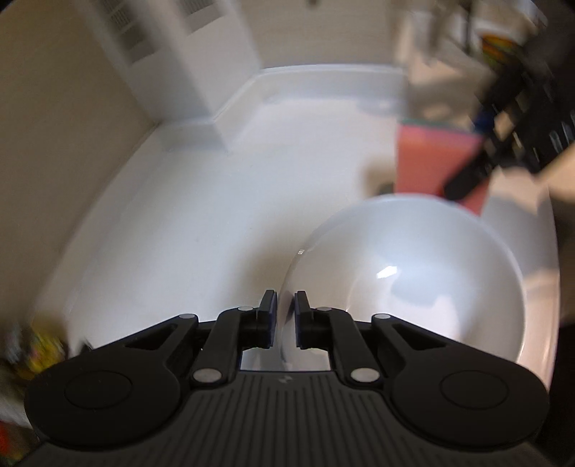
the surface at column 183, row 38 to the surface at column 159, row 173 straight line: 239 mm
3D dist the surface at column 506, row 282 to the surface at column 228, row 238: 270 mm
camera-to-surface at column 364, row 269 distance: 206 mm
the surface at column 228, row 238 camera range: 301 mm
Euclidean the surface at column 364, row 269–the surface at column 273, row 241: 109 mm
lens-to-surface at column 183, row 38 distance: 271 mm
